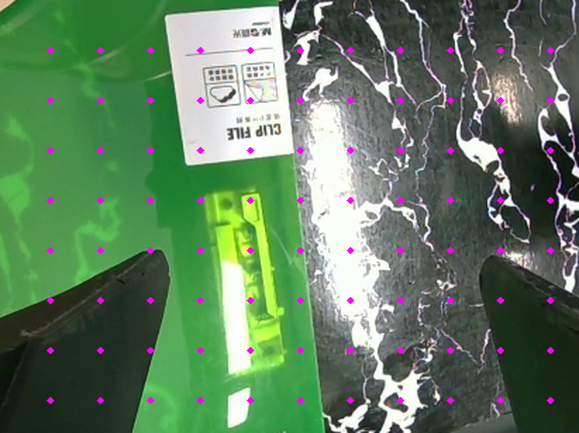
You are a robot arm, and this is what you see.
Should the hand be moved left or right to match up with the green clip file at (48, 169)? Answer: The answer is left.
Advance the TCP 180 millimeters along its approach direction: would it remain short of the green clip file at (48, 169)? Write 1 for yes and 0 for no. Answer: 0
